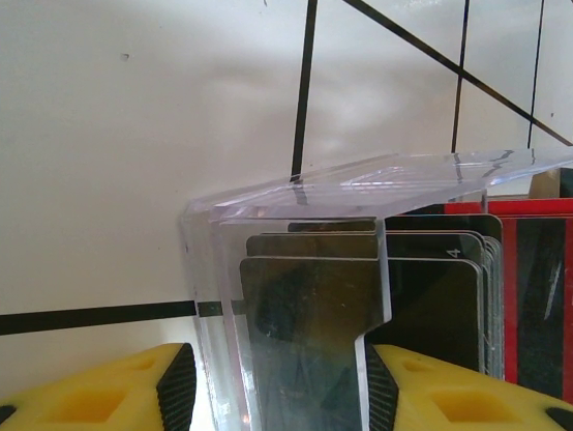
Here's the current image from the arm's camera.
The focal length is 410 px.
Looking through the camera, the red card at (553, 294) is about 0.11 metres away.
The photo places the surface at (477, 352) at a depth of 0.08 metres.
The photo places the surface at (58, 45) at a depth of 0.08 metres.
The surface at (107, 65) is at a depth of 0.09 metres.
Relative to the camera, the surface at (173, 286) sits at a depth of 0.10 metres.
